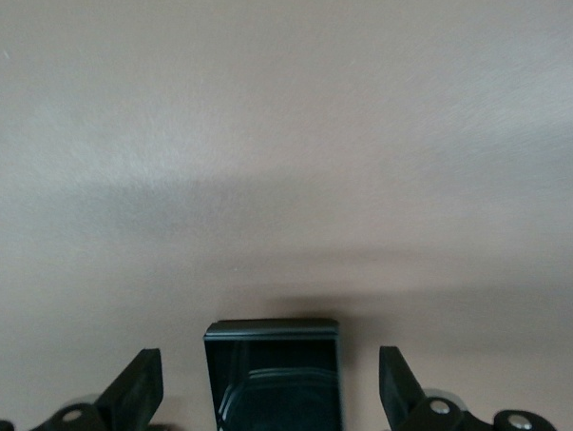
Question: Find the distance between the small black folded phone seen at (275, 377) and the camera. Answer in centimeters. Tell me briefly.
Answer: The small black folded phone seen at (275, 377) sits about 19.1 cm away.

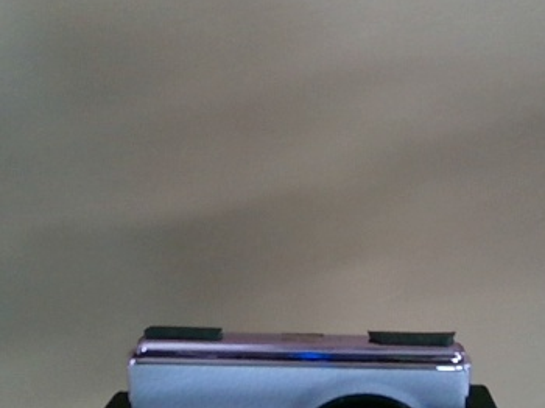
Question: Find the distance between the surface at (461, 284) and the camera. Answer in centimeters. Tell me briefly.
Answer: The surface at (461, 284) sits about 29.6 cm away.

